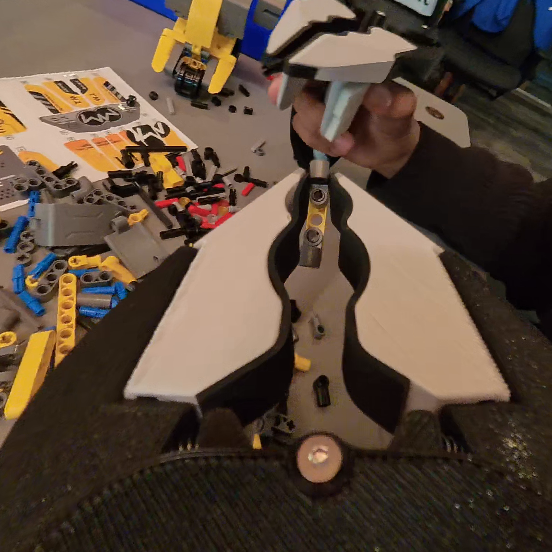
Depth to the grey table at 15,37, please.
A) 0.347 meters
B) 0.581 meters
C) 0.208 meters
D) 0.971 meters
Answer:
A)
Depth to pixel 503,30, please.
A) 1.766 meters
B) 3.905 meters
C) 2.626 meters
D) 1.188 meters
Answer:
A)
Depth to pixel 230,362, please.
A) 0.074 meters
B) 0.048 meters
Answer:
A)
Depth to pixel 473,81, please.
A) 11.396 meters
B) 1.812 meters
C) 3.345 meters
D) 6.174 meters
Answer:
B)
